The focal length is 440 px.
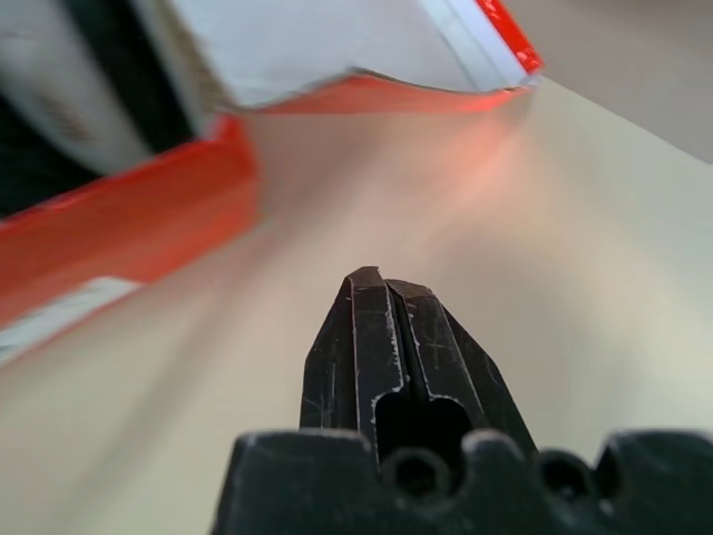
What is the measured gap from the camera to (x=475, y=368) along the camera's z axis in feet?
0.220

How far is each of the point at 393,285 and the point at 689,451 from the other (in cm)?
4.8

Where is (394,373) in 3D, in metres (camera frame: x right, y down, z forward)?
(0.006, 0.015, 0.063)

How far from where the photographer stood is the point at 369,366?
0.064 metres

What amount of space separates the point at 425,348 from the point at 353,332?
11 millimetres

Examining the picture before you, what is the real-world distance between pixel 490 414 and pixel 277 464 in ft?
0.097

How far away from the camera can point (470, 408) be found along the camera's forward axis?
2.35 inches

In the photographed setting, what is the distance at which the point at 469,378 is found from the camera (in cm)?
6.4

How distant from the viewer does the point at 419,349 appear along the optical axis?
6.8cm

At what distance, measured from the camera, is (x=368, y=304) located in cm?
7.6

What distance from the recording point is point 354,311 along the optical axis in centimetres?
7.4

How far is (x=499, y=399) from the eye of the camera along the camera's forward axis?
63 millimetres

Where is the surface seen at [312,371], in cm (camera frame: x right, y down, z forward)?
(-0.6, 1.6, 6.9)

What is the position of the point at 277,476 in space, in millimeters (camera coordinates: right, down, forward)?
(-8, 23, 47)

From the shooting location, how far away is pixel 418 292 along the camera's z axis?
0.079 m
